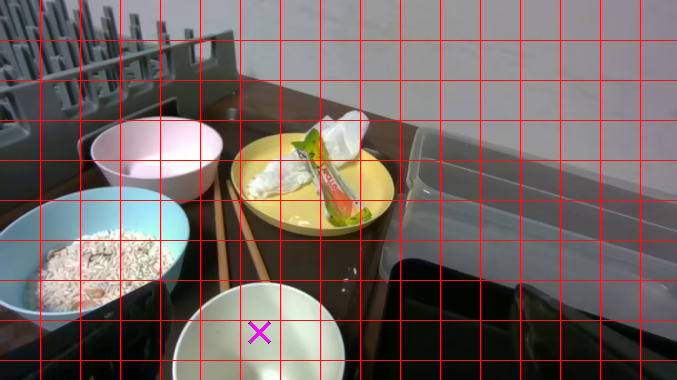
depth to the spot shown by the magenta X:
21 cm
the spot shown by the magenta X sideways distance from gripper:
5 cm to the left
